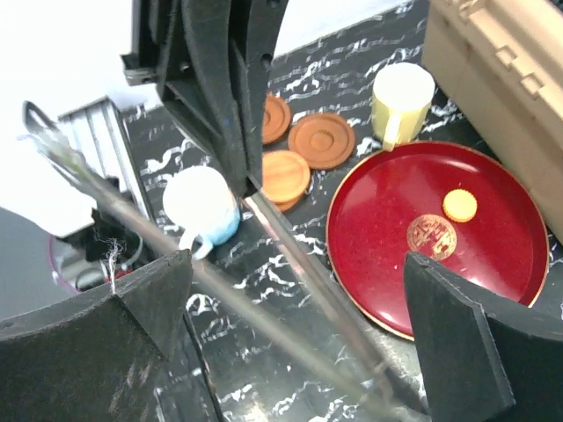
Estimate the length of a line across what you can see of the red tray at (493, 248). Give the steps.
True span ≈ 30.0 cm
Opposite edges: (332, 263), (535, 205)
Span in pixels = √((535 − 332)² + (263 − 205)²) = 211 px
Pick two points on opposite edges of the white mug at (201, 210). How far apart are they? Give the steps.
True span ≈ 11.6 cm
Opposite edges: (181, 170), (218, 244)
Span in pixels = √((218 − 181)² + (244 − 170)²) = 83 px
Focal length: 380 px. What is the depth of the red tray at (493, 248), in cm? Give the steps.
Depth = focal length × true span ÷ span in pixels = 380 × 30.0 ÷ 211 = 54.0 cm
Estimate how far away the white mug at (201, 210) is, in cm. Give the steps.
Depth = focal length × true span ÷ span in pixels = 380 × 11.6 ÷ 83 = 53.1 cm
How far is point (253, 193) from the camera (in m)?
0.236
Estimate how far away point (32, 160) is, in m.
0.368
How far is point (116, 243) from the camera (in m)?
0.483
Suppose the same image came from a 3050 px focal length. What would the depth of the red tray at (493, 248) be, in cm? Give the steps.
Depth = focal length × true span ÷ span in pixels = 3050 × 30.0 ÷ 211 = 433.6 cm
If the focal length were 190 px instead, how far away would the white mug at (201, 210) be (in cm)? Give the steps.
Depth = focal length × true span ÷ span in pixels = 190 × 11.6 ÷ 83 = 26.6 cm
